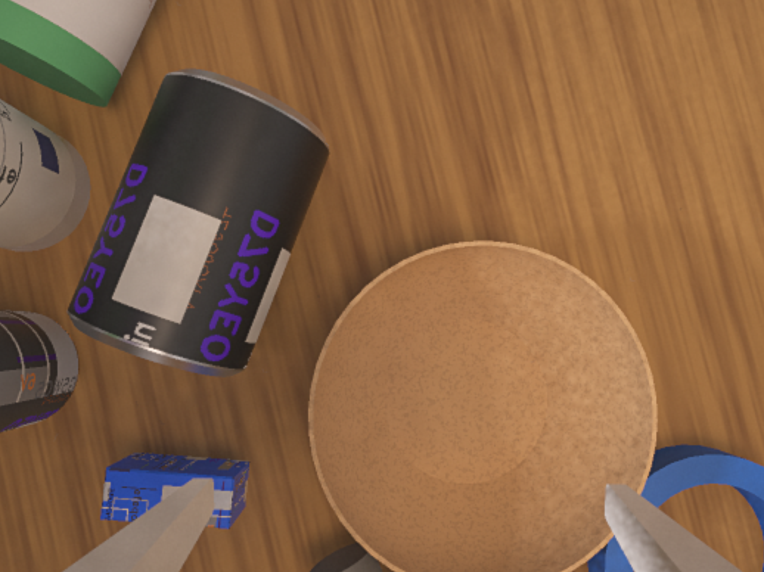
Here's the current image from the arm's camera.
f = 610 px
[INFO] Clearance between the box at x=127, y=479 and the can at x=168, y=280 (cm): 4.3
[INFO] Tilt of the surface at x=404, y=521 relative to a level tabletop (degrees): 56
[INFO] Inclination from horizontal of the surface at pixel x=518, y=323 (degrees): 42
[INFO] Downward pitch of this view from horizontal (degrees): 86
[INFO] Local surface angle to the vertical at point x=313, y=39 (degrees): 90
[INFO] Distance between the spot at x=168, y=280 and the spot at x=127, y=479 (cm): 9.5
